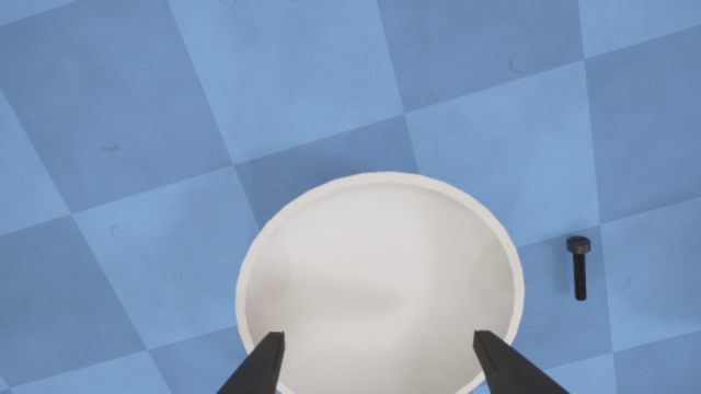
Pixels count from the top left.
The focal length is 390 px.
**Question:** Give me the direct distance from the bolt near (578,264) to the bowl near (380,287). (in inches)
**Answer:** 2.9

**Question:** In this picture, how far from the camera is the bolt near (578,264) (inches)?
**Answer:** 5.6

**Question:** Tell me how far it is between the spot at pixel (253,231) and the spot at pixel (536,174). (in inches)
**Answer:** 4.0

